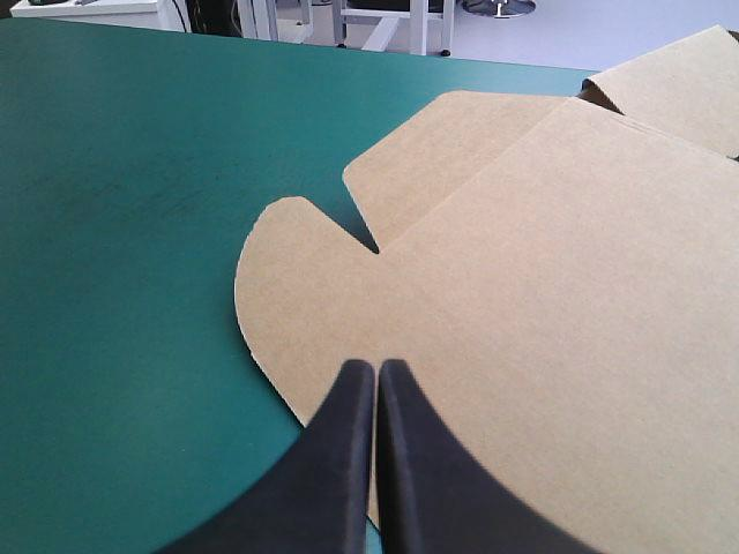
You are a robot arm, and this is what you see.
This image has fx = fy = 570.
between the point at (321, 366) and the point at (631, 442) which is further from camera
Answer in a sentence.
Between the point at (321, 366) and the point at (631, 442), the object deeper in the scene is the point at (321, 366).
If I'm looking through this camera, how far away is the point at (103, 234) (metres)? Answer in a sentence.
The point at (103, 234) appears at a camera distance of 0.432 meters.
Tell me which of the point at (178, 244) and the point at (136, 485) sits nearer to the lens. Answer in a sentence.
The nearer to the camera, of the point at (178, 244) and the point at (136, 485), is the point at (136, 485).
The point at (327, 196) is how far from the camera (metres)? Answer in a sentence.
Measured from the camera, the point at (327, 196) is 0.471 meters away.
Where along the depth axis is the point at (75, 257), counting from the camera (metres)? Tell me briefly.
The point at (75, 257) sits 0.412 meters from the camera.
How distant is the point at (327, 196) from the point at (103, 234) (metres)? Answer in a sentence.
The vector from the point at (103, 234) to the point at (327, 196) has a length of 0.173 meters.
